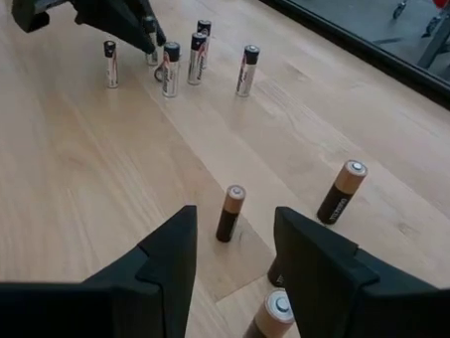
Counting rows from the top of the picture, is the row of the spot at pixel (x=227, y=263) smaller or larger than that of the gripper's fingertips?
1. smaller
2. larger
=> 2
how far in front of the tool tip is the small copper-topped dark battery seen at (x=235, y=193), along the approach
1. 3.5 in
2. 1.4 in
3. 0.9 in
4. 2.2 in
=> 4
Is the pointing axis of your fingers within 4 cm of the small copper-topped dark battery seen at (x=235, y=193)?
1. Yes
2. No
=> 1
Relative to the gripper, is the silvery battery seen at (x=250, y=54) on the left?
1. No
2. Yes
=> 1
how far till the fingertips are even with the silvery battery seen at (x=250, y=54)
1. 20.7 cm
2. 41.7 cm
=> 1
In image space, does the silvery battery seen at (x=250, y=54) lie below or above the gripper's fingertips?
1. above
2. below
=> 1
